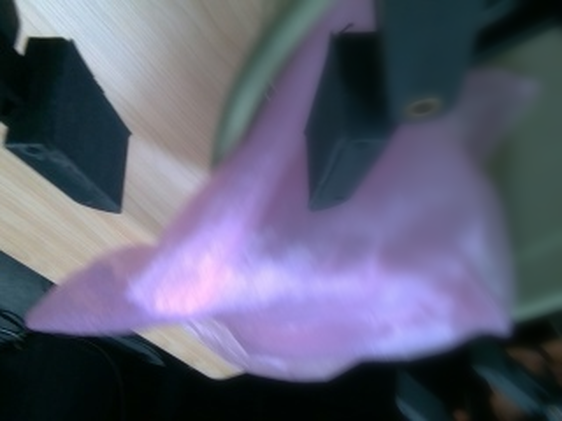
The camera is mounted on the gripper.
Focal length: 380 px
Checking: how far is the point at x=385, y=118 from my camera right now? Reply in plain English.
Relative to the camera, the point at x=385, y=118 sits at a depth of 7.2 centimeters.
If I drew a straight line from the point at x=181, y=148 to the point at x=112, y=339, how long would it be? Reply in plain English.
Straight-line distance, the point at x=181, y=148 to the point at x=112, y=339: 155.1 centimeters.
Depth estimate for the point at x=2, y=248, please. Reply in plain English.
As far as I can tell, the point at x=2, y=248 is 42.7 centimeters from the camera.
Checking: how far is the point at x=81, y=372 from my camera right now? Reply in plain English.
The image puts the point at x=81, y=372 at a depth of 146.2 centimeters.
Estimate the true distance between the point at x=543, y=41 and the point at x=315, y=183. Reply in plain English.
The distance separating the point at x=543, y=41 and the point at x=315, y=183 is roughly 21.1 centimeters.
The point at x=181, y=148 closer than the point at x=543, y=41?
no
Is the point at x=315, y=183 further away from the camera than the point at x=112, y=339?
no
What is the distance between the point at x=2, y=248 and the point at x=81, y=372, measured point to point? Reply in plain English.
The Euclidean distance from the point at x=2, y=248 to the point at x=81, y=372 measures 128.9 centimeters.
